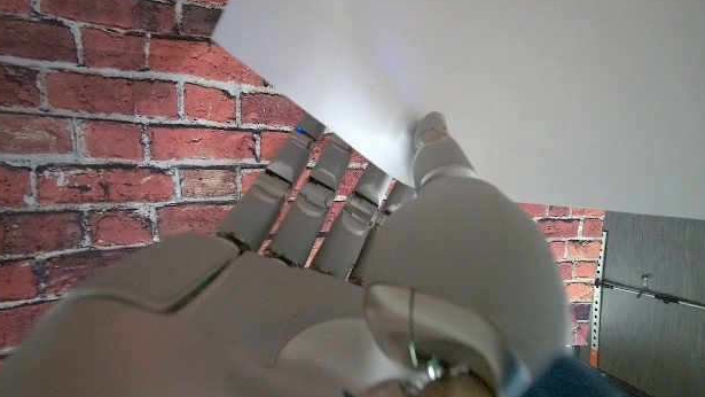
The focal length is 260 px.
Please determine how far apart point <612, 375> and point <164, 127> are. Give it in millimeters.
Approx. 2543 millimeters
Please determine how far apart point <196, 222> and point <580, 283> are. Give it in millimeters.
Approx. 1163 millimeters
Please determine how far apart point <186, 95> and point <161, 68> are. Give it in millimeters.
Approx. 53 millimeters
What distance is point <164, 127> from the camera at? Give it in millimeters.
Approx. 472 millimeters
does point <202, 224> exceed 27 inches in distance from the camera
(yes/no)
No
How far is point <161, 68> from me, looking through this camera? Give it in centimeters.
Approx. 46.6 centimeters
